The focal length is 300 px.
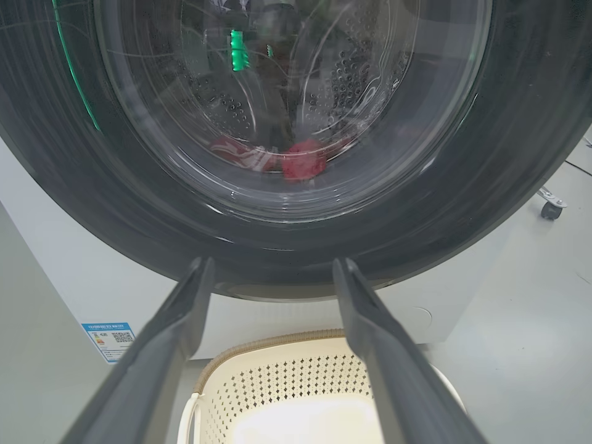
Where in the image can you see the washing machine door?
(533, 155)

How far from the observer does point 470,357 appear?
541 mm

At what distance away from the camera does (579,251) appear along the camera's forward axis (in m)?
0.785

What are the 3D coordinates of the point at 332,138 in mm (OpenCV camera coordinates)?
(41, -93, 337)

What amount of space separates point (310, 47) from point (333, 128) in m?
0.086

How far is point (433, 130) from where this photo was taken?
0.279m

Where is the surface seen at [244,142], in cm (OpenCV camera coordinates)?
(-5.8, -9.0, 33.4)

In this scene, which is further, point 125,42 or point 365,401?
point 365,401

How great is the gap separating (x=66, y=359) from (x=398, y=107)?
0.645 m

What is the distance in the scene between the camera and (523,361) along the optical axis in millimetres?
546

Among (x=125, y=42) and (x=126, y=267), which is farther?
(x=126, y=267)

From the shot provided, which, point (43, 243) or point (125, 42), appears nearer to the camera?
point (125, 42)

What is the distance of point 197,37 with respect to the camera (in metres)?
0.258

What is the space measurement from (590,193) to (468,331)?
2.672 ft

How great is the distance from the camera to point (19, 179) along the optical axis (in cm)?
25.3

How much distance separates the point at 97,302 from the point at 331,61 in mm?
400

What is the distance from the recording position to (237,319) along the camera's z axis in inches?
16.59

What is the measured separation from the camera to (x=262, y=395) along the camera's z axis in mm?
438
